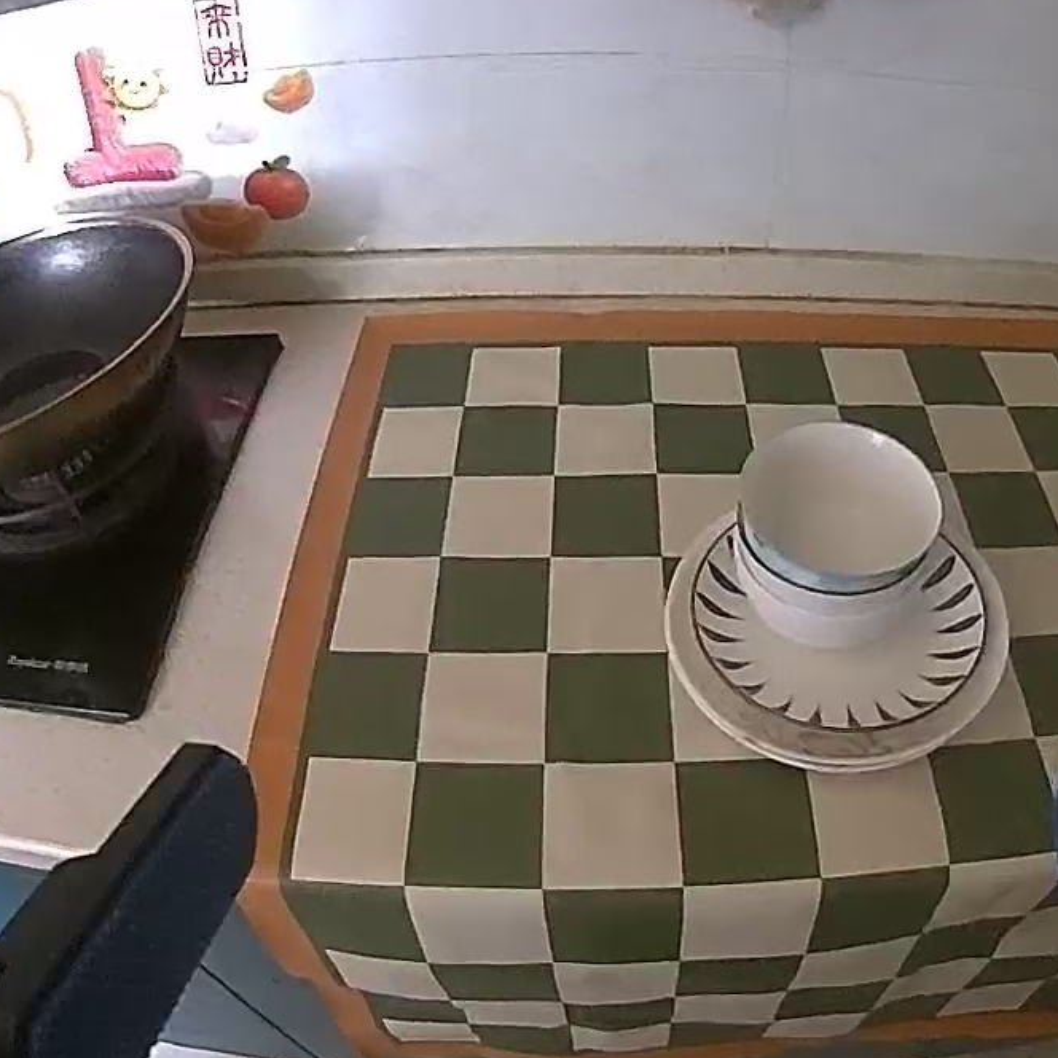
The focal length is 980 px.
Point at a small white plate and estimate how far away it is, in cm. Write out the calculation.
Position in the image: (886, 701)
Edge pixels: (666, 631), (1004, 667)
Span in the image = sqrt((1004 - 666)^2 + (667 - 631)^2) = 340 px
Real span ≈ 20.1 cm
Depth = focal length * real span / span in the image = 980 * 20.1 / 340 = 57.9 cm
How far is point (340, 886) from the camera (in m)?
0.477
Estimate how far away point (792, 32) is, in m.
0.726
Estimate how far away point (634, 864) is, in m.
0.496
